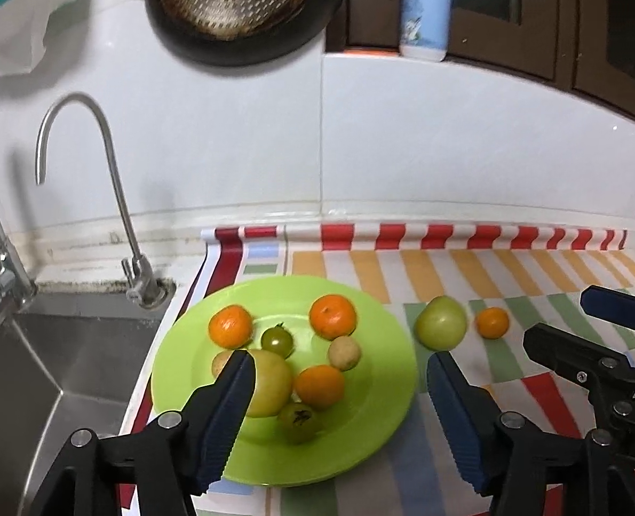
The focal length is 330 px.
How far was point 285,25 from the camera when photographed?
27.0 centimetres

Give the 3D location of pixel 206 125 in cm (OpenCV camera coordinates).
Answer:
(-13.5, -16.0, 35.8)

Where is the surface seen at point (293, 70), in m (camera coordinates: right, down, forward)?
(-0.031, -0.212, 0.327)

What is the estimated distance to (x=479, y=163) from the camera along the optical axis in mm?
387

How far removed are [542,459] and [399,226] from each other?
0.370m

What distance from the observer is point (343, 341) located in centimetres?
25.8

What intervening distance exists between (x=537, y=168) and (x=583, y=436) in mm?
365

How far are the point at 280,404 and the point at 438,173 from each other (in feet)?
1.105

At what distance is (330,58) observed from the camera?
1.052 feet

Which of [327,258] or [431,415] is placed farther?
[327,258]

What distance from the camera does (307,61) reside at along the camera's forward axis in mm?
321

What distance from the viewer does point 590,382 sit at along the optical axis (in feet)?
0.274

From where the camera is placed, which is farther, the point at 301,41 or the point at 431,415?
the point at 301,41

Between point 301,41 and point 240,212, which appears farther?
point 240,212

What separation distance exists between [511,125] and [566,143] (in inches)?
4.39

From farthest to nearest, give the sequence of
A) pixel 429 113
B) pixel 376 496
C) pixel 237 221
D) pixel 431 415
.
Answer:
pixel 237 221 > pixel 429 113 > pixel 431 415 > pixel 376 496

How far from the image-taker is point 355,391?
240 millimetres

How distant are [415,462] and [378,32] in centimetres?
47.4

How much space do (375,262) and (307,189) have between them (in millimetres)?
126

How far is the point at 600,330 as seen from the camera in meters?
0.276

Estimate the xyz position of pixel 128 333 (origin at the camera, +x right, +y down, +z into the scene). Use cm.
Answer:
(-22.3, 8.5, 33.1)

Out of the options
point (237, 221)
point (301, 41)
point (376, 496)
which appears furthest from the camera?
point (237, 221)

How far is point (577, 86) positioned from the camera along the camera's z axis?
0.364 meters
